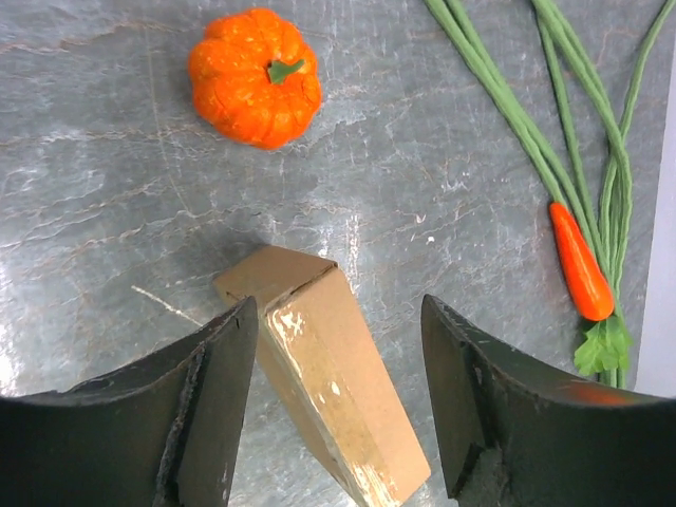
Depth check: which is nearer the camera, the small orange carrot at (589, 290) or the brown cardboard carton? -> the brown cardboard carton
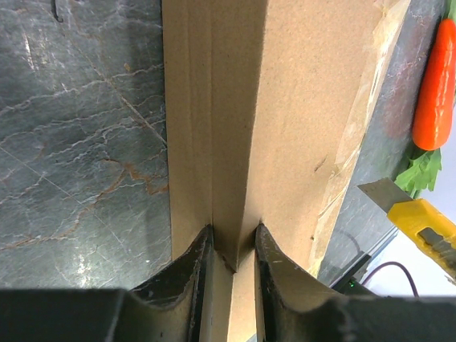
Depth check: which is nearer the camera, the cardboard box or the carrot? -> the cardboard box
